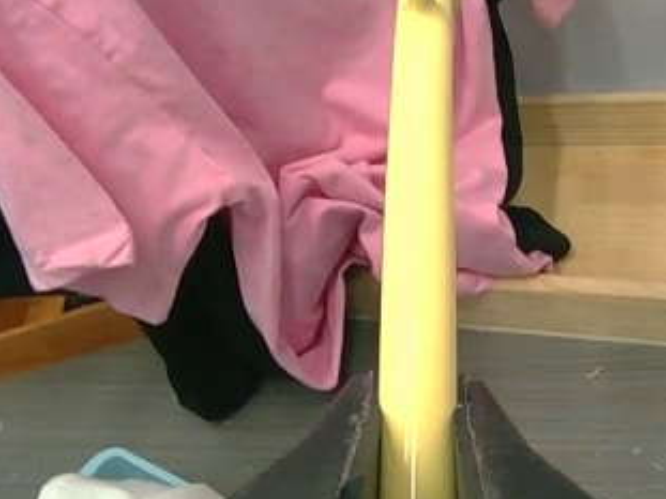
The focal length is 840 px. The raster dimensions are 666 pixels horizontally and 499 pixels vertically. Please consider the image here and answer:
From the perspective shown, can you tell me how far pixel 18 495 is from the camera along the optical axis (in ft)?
2.33

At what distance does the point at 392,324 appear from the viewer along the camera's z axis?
0.13 meters

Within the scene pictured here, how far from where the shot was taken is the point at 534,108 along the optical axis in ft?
2.49

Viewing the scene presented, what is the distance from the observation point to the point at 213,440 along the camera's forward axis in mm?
673

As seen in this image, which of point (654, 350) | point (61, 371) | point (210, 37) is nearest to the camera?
point (210, 37)

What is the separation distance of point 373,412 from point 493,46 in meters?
0.55

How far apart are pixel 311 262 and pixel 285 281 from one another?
23 mm

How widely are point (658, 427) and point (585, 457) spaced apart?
53 millimetres

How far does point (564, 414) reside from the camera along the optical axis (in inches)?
22.39

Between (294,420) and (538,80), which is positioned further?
(538,80)

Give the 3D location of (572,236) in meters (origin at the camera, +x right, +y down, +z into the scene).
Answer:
(0.199, -0.011, 0.681)

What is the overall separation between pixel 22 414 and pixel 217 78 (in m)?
0.41

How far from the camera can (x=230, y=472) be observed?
2.113 feet

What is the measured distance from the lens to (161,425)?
70.6 centimetres

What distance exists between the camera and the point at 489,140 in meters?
0.63

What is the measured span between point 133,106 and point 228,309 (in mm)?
169

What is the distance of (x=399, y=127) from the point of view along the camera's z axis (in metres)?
0.15

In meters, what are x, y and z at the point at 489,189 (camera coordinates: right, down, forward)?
(0.110, -0.042, 0.582)

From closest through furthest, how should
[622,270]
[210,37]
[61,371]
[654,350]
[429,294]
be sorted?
[429,294] < [210,37] < [654,350] < [622,270] < [61,371]

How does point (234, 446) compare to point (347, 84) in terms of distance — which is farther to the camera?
point (234, 446)

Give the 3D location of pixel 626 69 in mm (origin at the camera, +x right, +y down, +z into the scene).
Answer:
(280, -172, 784)

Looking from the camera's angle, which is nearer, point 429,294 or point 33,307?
point 429,294

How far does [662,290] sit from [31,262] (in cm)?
39.8
